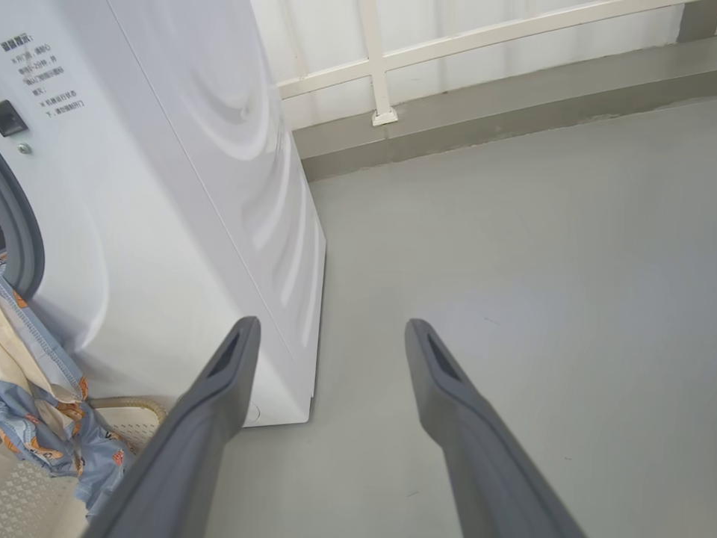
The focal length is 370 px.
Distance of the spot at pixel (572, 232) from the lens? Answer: I'd estimate 626 millimetres.
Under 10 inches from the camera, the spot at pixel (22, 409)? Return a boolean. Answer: False
